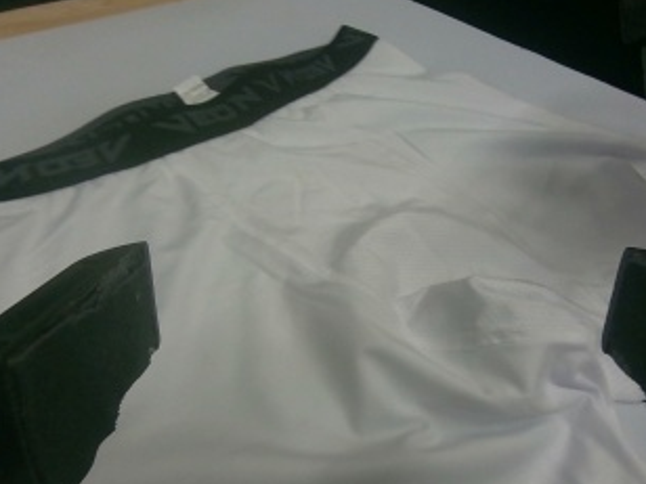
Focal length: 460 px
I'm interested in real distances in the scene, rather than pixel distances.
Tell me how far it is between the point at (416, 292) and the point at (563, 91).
Looks like 26.5 cm.
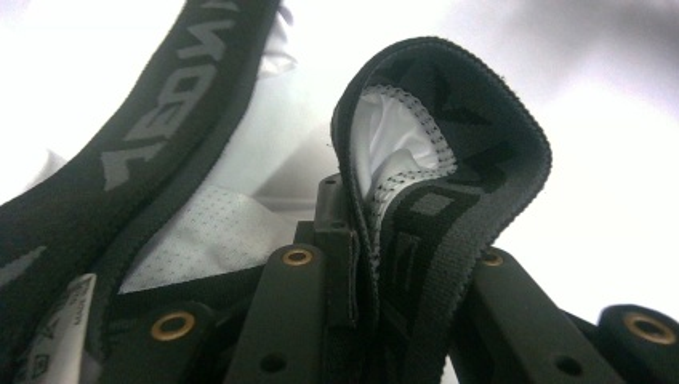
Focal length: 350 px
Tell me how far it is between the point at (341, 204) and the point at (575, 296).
Looks like 12.1 cm.
